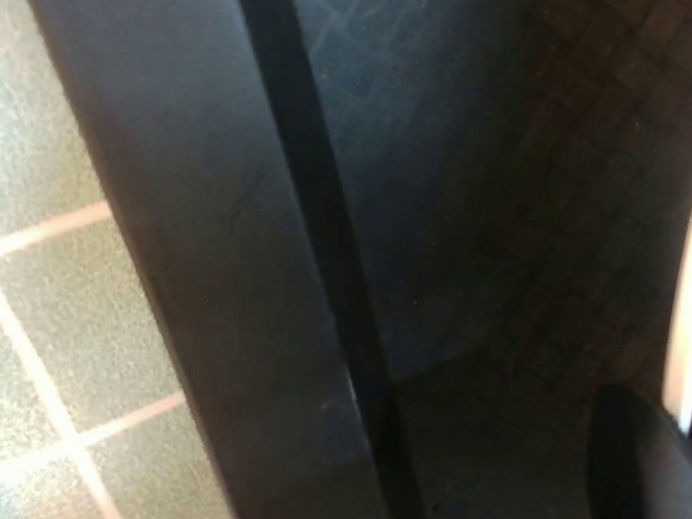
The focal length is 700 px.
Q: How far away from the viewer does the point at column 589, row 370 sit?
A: Approx. 6 inches
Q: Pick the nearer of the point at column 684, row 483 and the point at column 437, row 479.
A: The point at column 684, row 483
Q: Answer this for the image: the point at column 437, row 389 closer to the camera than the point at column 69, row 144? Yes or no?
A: No
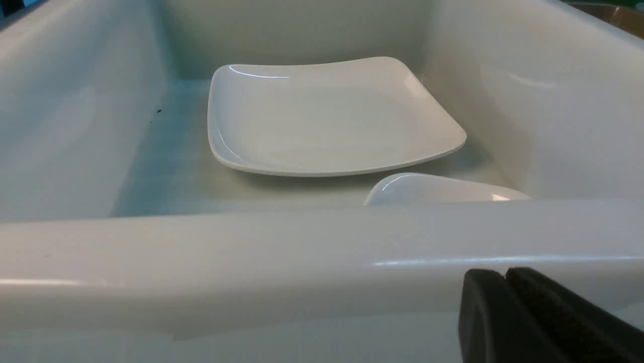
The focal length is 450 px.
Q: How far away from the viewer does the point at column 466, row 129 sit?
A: Approx. 18 inches
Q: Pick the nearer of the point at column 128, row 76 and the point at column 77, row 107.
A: The point at column 77, row 107
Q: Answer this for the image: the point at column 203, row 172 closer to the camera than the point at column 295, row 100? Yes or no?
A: Yes
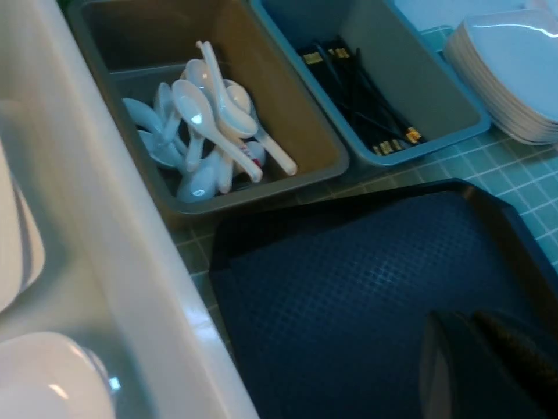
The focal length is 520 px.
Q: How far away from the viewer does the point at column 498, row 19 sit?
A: Approx. 35 inches
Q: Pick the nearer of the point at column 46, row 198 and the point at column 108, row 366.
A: The point at column 108, row 366
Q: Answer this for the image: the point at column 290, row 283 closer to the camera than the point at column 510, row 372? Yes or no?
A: No
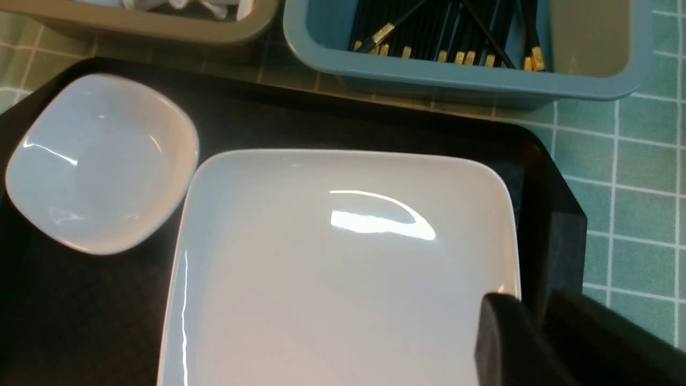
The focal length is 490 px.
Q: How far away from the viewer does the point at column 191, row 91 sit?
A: Approx. 15 inches
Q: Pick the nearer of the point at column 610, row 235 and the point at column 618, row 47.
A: The point at column 618, row 47
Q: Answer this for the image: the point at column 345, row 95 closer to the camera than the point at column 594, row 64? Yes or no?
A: No
